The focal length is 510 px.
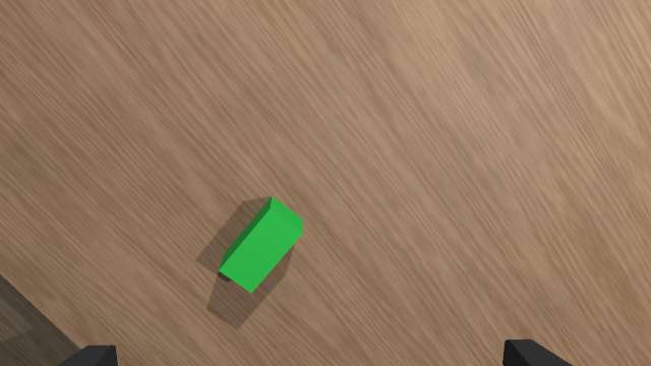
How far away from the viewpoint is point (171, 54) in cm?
35.6

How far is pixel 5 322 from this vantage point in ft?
4.616

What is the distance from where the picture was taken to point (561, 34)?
0.367m

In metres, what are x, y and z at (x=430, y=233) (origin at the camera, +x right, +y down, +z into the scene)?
(0.084, 0.040, 0.405)

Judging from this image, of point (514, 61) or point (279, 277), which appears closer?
point (514, 61)

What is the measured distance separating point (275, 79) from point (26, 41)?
17.1cm

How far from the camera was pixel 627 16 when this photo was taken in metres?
0.367

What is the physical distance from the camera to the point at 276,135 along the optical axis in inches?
14.82

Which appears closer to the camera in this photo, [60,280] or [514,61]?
[514,61]

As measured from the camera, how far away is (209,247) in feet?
1.305

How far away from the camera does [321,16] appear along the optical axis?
0.355 m

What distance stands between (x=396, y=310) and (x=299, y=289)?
0.083m

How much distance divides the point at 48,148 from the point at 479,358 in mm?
384

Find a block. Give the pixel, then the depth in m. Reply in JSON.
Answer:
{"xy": [261, 245], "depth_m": 0.366}

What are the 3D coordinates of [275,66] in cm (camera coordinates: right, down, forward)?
(-3.6, -8.3, 36.3)

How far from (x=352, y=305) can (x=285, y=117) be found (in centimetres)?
16.4

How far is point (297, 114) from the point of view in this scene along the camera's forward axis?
0.373 m

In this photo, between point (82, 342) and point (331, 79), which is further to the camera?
point (82, 342)
